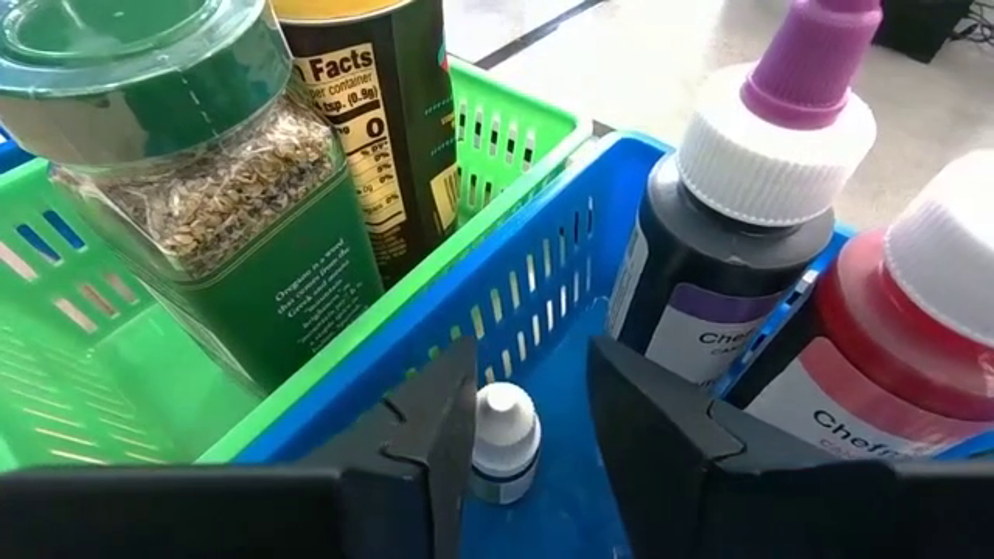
To be in line with the blue bin at pixel [513, 295], the fingertips should slide 6mm left.
The horizontal offset in the image from the tool tip to the green bin at pixel [93, 373] is 132mm left.
To be level with the green bin at pixel [93, 373], the gripper must still advance 35mm.
The side offset from the fingertips to the spice jar works out to 60mm left.
For the TCP to aim directly at the small white-capped bottle at pixel [505, 440], the required in-plane correction is 8mm left and 14mm down.
For a straight-on approach to the purple-capped bottle at pixel [730, 233], shift the end effector 31mm right and 32mm up.
The gripper's remaining advance to be level with the blue bin at pixel [513, 295] is 26mm.
The up/down move of the end effector in its own frame that lines it up with the spice jar is 41mm up.
